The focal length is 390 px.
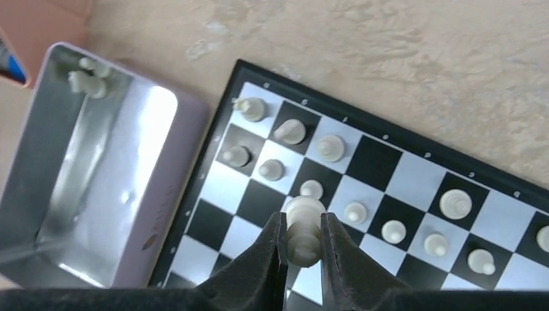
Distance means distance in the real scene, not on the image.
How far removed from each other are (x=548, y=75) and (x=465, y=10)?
0.073 m

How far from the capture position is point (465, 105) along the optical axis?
267mm

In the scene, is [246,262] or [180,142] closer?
[246,262]

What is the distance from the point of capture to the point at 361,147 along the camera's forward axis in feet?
0.887

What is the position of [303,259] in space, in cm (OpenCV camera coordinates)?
(1.0, 3.4, 12.2)

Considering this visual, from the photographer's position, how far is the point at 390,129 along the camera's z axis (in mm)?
265

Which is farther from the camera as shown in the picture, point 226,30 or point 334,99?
point 226,30

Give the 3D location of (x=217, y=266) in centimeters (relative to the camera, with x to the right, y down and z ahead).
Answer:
(-4.4, 8.6, 30.0)

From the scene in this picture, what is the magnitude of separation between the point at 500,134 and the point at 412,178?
0.232 feet

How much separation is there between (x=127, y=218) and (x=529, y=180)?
0.317m

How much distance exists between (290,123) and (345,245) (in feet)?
0.583

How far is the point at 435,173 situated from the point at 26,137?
306 millimetres

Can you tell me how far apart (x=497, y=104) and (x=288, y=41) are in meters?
0.160

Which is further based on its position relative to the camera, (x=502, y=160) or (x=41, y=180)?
(x=41, y=180)

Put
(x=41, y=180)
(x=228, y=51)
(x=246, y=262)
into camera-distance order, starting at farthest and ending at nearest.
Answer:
(x=41, y=180)
(x=228, y=51)
(x=246, y=262)

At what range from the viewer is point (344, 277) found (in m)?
0.081

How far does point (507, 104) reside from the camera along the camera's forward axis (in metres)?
0.259

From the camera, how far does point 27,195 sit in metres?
0.334

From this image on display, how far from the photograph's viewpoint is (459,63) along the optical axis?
10.57 inches

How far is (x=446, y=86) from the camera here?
271 millimetres

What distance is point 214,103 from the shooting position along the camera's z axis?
0.320 m

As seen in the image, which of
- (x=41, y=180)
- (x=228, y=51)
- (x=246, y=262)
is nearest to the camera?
(x=246, y=262)

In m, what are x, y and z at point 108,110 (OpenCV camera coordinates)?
(-0.140, -0.037, 0.344)
